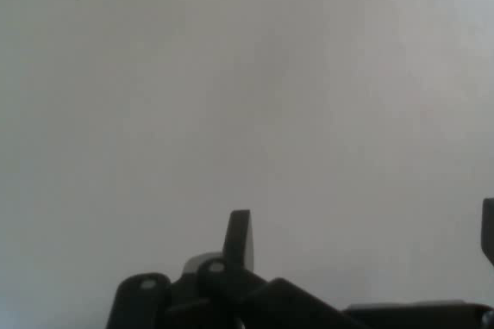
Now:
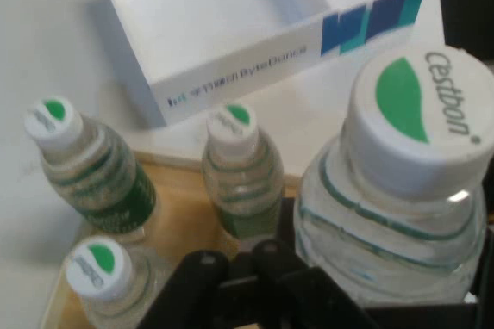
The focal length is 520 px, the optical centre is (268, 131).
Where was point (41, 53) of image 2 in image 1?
out of view
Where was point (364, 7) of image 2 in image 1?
out of view
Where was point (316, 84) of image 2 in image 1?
out of view
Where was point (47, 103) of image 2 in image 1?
out of view
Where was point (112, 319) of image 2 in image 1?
out of view
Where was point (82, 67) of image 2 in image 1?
out of view
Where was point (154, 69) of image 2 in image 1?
out of view
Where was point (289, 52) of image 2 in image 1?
out of view
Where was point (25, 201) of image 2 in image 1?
out of view
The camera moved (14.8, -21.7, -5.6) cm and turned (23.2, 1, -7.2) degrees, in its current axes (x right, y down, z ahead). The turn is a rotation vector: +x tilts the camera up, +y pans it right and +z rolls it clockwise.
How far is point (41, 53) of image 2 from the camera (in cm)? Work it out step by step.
In image 1: out of view, so can't triangulate
Depth ≈ 58.8 cm
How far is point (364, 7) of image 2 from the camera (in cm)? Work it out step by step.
In image 1: out of view, so can't triangulate
Depth ≈ 52.2 cm
